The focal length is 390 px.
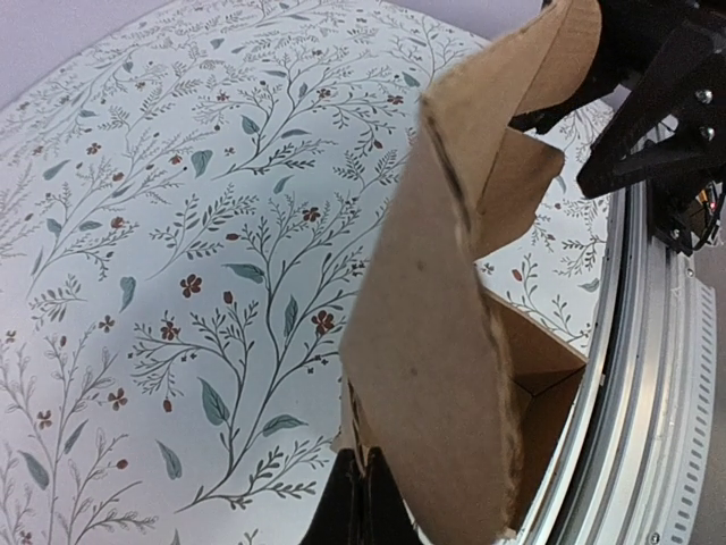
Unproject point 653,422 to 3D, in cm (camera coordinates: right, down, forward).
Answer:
(23.9, 12.7, 23.4)

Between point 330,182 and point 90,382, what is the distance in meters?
0.238

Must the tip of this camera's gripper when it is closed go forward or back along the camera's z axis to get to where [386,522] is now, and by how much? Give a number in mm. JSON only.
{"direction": "back", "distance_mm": 32}

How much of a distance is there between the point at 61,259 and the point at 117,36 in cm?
39.7

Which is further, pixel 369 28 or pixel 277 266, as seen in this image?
pixel 369 28

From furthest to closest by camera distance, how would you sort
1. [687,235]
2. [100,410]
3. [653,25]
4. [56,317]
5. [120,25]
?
[120,25], [687,235], [56,317], [100,410], [653,25]

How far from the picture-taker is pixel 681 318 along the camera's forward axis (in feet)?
0.944

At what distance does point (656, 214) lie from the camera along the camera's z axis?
346mm

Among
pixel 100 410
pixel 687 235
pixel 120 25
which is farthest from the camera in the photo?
pixel 120 25

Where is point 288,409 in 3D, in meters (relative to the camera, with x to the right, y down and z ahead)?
(-0.043, 0.086, 0.220)

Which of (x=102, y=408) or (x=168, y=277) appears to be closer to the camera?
(x=102, y=408)

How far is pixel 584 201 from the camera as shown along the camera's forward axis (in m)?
0.346

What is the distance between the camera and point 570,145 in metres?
0.392

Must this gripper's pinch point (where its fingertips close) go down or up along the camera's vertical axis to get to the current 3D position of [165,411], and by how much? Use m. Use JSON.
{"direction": "down", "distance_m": 0.037}

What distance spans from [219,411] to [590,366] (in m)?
0.270

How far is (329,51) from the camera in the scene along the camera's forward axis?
424 millimetres

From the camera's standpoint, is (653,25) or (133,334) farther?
(133,334)

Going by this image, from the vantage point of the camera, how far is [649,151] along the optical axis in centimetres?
12.3

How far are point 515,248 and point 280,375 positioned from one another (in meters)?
0.209

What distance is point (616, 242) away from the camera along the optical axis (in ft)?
1.070

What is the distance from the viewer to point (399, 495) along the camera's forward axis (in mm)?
69

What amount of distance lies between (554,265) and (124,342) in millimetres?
336

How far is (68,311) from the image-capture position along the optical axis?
22.7 centimetres

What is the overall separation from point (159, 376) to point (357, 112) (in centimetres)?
29.5

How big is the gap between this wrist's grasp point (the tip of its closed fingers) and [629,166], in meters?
0.143

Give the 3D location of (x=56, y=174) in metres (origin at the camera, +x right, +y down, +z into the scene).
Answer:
(-0.293, -0.089, 0.287)

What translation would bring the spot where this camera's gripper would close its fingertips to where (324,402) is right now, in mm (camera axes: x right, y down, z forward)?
(-21, 29, 131)
